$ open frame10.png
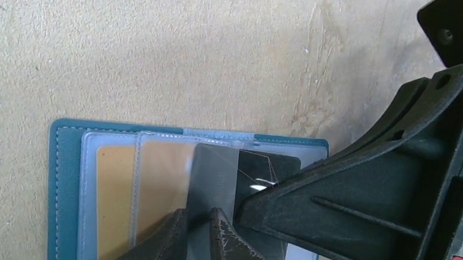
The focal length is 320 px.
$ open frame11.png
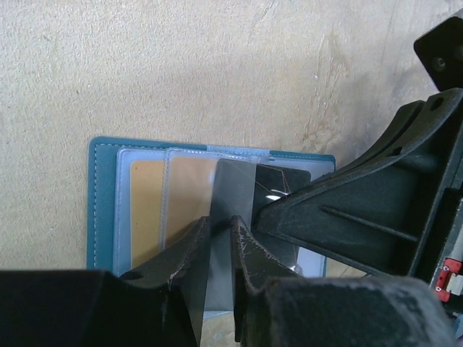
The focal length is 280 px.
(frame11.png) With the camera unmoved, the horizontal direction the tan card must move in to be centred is right.
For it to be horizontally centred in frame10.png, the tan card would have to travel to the right.
